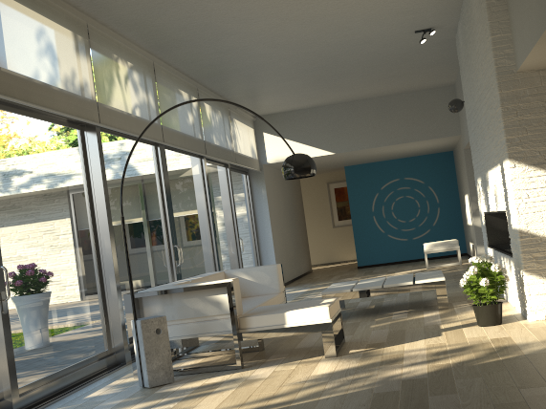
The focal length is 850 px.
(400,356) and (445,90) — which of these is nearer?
(400,356)

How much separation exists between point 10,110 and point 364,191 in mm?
12546

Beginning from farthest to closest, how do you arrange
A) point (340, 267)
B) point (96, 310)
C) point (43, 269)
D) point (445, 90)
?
point (340, 267) > point (445, 90) > point (96, 310) > point (43, 269)

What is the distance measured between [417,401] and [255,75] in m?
7.39

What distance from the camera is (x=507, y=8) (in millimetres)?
6700

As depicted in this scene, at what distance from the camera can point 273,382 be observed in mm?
5404

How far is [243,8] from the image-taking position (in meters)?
7.84

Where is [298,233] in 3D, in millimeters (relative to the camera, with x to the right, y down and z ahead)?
(551, 624, 18122)

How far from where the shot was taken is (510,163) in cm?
668

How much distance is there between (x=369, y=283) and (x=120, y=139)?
2.98 m

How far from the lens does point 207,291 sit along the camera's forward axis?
629 cm

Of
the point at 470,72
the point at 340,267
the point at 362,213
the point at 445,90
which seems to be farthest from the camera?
the point at 340,267

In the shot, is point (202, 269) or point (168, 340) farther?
point (202, 269)

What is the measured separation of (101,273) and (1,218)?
5.59ft

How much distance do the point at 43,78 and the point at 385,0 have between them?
3.57 metres

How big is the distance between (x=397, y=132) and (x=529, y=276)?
26.4 feet

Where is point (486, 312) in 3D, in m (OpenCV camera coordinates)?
(1.67, 0.85, 6.66)

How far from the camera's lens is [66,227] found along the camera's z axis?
22.1 ft

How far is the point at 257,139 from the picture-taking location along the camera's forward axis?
1488 centimetres

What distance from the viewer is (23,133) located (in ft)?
20.4

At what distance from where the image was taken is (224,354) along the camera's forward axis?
7051 millimetres

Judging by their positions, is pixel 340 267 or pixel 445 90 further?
pixel 340 267

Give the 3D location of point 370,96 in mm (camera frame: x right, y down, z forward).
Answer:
(1639, -1823, 14299)
